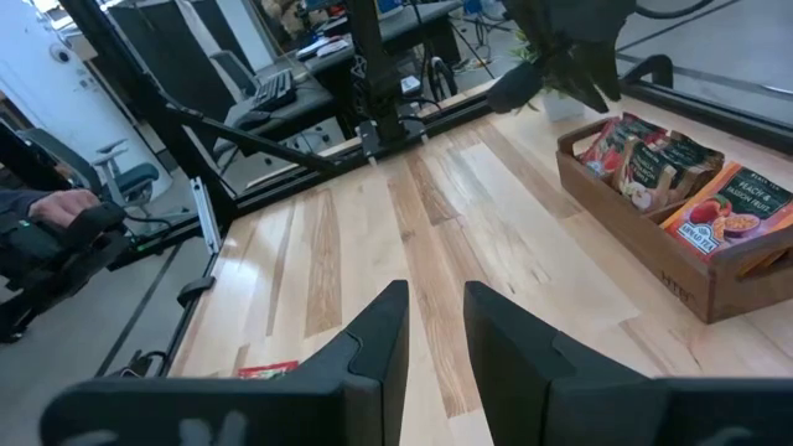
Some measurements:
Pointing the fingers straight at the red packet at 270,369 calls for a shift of 5.7 inches to the left and 9.3 inches down.
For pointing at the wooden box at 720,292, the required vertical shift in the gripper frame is down.
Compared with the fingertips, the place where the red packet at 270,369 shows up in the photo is lower.
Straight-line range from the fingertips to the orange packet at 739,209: 11.8 inches.
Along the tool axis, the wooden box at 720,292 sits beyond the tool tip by 6.0 inches.
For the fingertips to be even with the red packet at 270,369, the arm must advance 9.7 inches.
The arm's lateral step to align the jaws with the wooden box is 8.5 inches to the right.
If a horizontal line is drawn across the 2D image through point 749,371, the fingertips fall above it.
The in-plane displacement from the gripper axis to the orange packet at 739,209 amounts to 9.3 inches to the right and 1.4 inches down.
